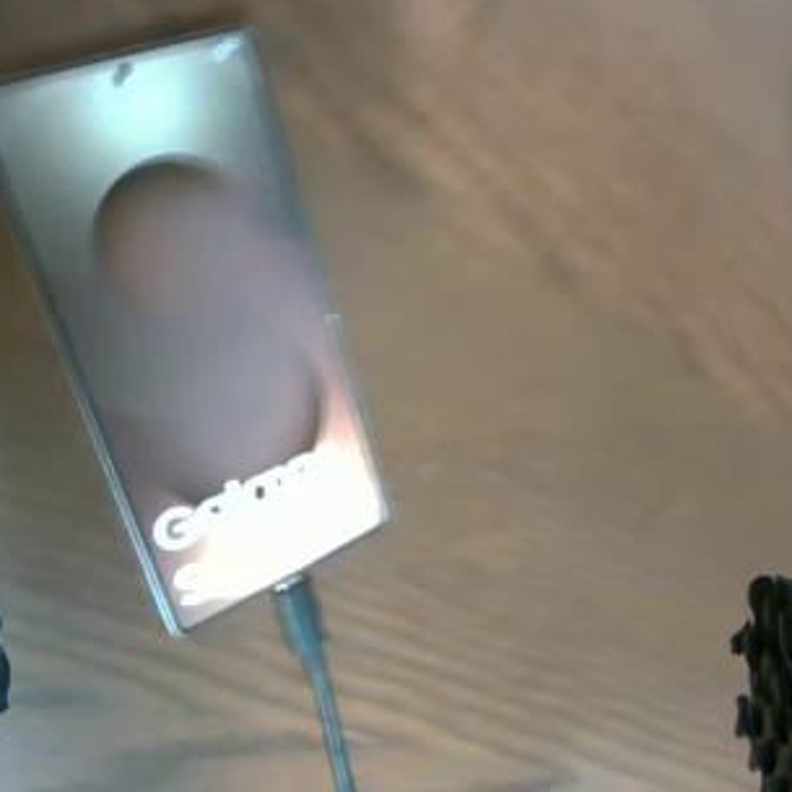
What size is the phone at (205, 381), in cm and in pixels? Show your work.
True span: about 15.9 cm
Edges: (106, 58), (268, 586)
Span in the image = sqrt((268 - 106)^2 + (586 - 58)^2) = 552 px
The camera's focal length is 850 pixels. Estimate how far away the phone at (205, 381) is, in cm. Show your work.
Distance = focal length * true span / span in the image = 850 * 15.9 / 552 = 24.5 cm
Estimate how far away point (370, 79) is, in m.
0.27
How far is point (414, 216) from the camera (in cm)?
28.6
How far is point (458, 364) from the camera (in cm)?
30.2
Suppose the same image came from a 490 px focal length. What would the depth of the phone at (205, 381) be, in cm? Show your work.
Distance = focal length * true span / span in the image = 490 * 15.9 / 552 = 14.1 cm
